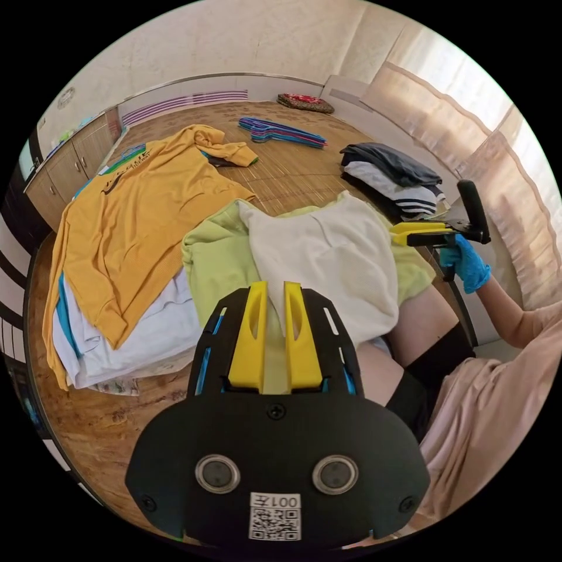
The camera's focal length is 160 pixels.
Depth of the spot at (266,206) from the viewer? It's about 362 mm away.
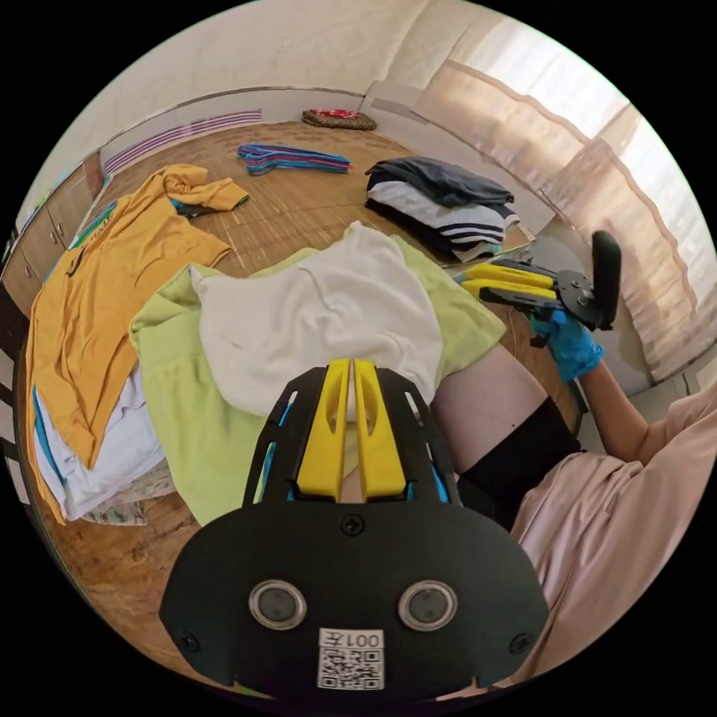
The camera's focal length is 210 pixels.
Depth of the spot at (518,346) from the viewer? It's about 1264 mm away.
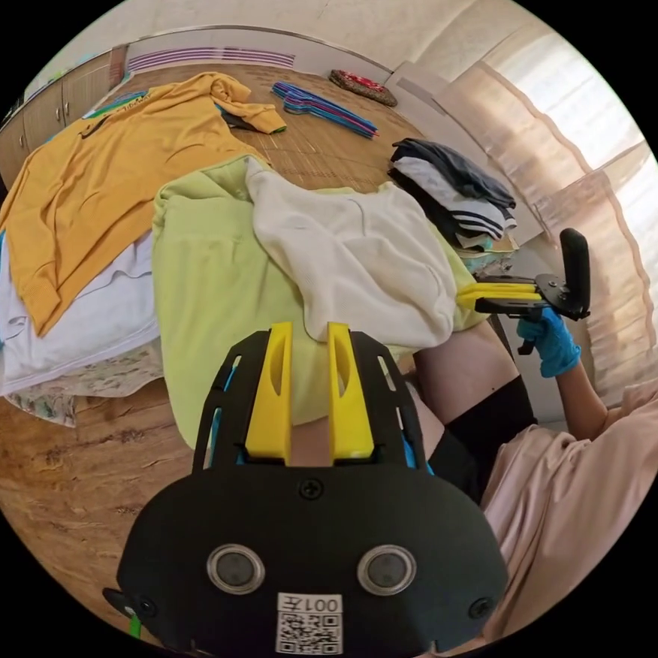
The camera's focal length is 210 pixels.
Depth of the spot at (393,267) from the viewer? It's about 246 mm away.
